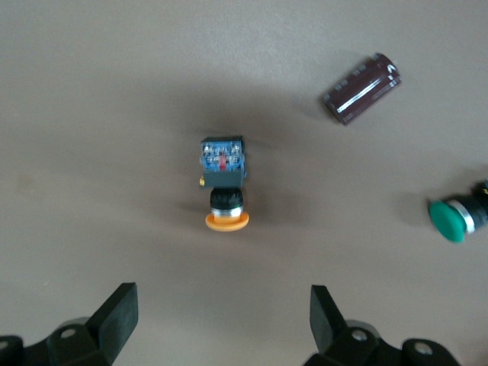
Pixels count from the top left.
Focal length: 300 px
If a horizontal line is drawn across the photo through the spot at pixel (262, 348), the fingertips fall above it.
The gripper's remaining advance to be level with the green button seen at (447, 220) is 9.0 cm.
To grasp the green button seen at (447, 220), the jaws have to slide right.
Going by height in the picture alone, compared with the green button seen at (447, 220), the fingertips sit lower.
